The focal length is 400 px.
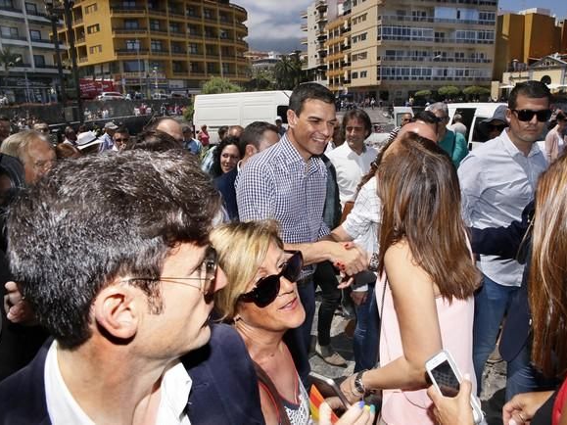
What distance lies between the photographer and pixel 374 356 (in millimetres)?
2670

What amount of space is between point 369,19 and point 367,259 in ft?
209

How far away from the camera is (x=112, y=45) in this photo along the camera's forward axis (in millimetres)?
59340

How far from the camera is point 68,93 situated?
46536 mm

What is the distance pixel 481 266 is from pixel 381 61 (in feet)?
197

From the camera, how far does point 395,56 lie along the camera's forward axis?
2282 inches

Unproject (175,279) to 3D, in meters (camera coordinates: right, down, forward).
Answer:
(-0.29, 0.18, 1.10)

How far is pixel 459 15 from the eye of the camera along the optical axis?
59.2 metres

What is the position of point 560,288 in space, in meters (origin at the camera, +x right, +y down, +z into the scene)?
(0.86, 0.24, 1.22)

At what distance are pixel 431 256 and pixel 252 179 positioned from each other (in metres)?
1.38

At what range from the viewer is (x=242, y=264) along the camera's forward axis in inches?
64.9

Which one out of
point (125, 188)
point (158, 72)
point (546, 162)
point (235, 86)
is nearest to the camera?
point (125, 188)

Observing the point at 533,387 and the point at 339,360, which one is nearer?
the point at 533,387

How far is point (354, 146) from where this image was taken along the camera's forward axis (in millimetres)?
4968

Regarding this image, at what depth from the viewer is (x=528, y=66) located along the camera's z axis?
5904 centimetres

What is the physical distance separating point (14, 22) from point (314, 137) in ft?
206

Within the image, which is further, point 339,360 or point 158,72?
point 158,72

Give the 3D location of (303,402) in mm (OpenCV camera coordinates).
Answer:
(86, 826, 1733)

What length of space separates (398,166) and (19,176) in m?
2.10

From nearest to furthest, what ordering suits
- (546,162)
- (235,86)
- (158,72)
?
(546,162) → (235,86) → (158,72)

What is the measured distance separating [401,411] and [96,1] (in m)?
71.7

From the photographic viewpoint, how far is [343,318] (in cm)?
449

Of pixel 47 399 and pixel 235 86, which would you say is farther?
pixel 235 86
